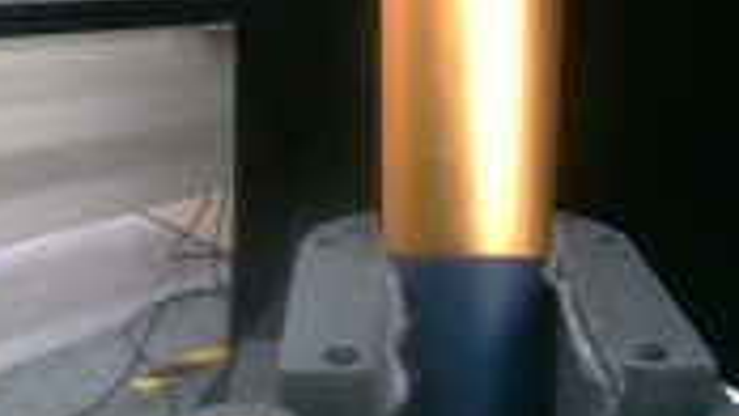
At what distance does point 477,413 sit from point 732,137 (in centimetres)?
102.4

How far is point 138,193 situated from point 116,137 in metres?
0.12

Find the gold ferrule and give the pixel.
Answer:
[473, 23]

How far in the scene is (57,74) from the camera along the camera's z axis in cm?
145.5

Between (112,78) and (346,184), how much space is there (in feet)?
1.52

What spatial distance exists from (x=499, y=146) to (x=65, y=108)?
4.888 feet

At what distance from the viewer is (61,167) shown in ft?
4.99

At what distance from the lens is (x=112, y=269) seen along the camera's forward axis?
1.95 meters

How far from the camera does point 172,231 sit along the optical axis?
2.16 metres

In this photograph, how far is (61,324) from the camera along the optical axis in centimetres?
172.7

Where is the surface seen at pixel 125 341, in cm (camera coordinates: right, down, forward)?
(-46.6, 25.6, 175.5)

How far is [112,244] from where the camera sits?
205.2cm

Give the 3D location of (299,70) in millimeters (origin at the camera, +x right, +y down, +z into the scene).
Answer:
(-103, -201, 1357)

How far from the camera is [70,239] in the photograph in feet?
6.63

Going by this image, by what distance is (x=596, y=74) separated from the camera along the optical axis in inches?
44.04
